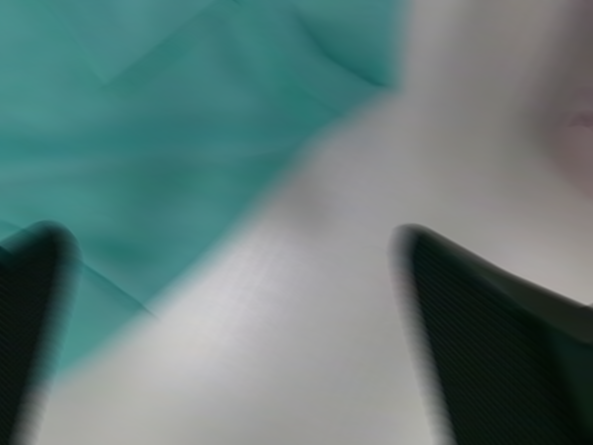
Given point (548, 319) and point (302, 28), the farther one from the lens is point (302, 28).
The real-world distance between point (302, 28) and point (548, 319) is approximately 156mm.
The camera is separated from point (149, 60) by 208mm.
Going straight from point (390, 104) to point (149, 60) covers 97mm.
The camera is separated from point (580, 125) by 213mm.
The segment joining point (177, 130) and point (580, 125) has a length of 148mm.
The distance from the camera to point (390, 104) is 231mm.
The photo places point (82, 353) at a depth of 232mm.
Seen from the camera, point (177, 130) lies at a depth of 215mm.
